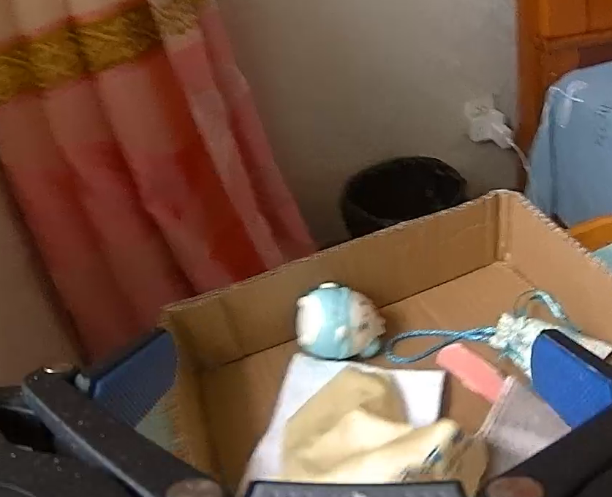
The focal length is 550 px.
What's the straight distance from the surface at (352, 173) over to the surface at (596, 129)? 0.531 meters.
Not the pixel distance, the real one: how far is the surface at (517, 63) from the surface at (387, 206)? 0.423 meters.
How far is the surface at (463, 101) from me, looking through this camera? 1.168 meters.
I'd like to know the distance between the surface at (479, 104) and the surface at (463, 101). 0.043 meters.
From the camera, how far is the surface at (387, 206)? 1.170 meters.
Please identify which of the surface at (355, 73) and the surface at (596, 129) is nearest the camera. The surface at (596, 129).
